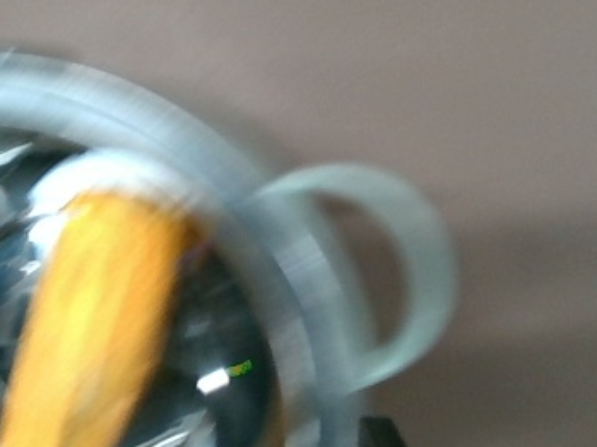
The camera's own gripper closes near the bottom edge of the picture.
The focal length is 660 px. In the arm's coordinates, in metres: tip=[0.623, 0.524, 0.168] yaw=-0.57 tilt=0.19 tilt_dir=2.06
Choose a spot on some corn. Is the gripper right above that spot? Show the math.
Corn: at (89, 350)
Where the gripper would land: (245, 302)
Offset right in the image ≈ -0.041 m
Offset up in the image ≈ 0.005 m (as if seen from straight overhead; perspective puts the point's pixel below the landing spot)
Image right, in the arm's axes = (cos(yaw), sin(yaw)) = (cos(-0.57), sin(-0.57)) = (0.842, -0.540)
Image up, in the arm's axes = (-sin(yaw), cos(yaw)) = (0.540, 0.842)
Move = offset right × image right + offset up × image up = -0.041 × (0.842, -0.540) + 0.005 × (0.540, 0.842) = (-0.032, 0.026) m
Target = tip + move = (0.623, 0.524) + (-0.032, 0.026) = (0.591, 0.550) m
Distance to move = √((-0.032)² + 0.026²) = 0.041 m
Lined up (within 0.02 m)? 0.041 ≥ 0.02, so no
